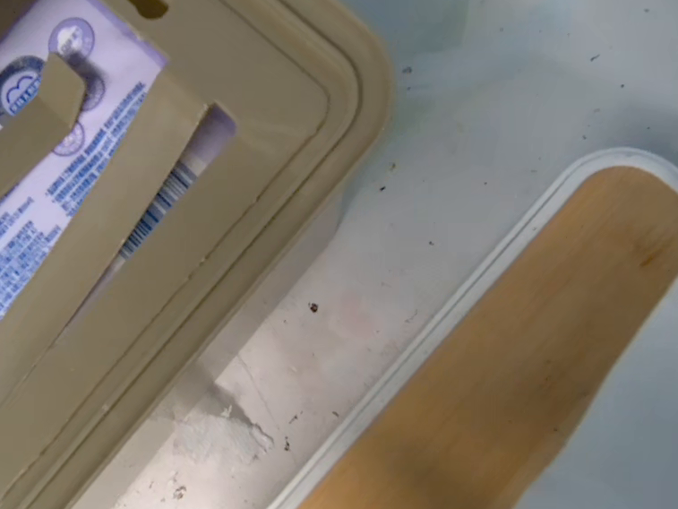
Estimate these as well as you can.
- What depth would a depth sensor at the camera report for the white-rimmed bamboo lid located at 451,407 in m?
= 0.162
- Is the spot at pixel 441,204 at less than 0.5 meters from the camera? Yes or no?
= Yes
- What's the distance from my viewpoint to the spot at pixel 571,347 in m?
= 0.166
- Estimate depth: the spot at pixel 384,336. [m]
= 0.225
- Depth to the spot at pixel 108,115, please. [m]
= 0.159
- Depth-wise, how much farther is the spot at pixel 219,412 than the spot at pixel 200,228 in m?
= 0.072
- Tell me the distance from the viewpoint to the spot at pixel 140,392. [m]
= 0.132
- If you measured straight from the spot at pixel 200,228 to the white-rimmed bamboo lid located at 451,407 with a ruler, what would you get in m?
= 0.078
